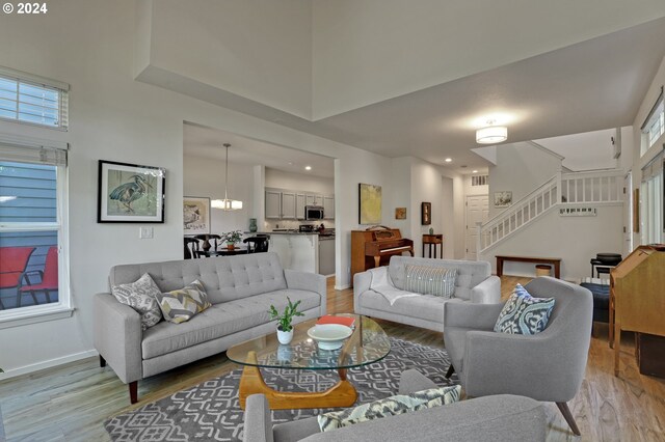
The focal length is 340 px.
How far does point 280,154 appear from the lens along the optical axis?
6.88 m

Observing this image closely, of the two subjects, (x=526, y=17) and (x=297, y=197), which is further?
(x=297, y=197)

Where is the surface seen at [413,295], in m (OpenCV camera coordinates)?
(0.85, 0.78, 3.54)

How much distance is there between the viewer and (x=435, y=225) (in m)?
8.02

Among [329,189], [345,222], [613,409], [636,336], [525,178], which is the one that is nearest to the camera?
[613,409]

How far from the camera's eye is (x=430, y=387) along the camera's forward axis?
127 centimetres

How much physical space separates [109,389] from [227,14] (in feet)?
12.1

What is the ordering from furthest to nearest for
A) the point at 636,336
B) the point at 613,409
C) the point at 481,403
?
the point at 636,336 > the point at 613,409 > the point at 481,403

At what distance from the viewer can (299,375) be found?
2.66 meters

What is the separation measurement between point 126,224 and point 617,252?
26.3ft

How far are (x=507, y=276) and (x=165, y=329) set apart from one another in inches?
275

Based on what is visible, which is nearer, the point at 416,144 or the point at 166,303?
the point at 166,303

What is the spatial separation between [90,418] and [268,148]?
5.06 metres

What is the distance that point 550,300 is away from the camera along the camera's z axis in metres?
2.07

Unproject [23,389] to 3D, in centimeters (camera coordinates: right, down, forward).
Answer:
(-229, 125, 249)

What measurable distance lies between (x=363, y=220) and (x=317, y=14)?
3460 millimetres

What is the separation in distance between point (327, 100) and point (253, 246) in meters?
3.61

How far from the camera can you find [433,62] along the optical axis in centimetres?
347

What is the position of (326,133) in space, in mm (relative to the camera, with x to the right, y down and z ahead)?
(-91, -1393, 5324)

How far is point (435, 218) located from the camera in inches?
316

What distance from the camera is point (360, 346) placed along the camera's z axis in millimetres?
2256

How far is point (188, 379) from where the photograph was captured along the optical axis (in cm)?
263

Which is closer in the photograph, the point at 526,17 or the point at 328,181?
the point at 526,17
